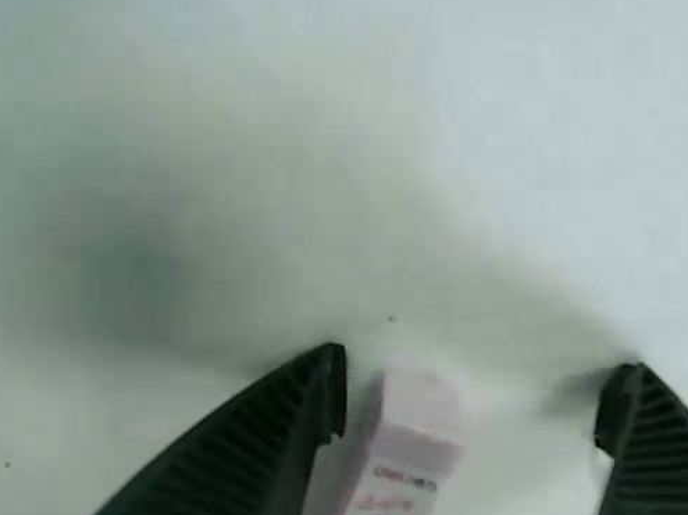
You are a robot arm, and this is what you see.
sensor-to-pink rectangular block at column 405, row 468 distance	11.9 cm
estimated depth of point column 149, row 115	11.0 cm
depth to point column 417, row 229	11.5 cm
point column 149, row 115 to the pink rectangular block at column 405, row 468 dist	7.9 cm
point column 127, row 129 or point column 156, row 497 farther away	point column 127, row 129
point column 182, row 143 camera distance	11.2 cm
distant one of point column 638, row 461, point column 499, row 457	point column 499, row 457
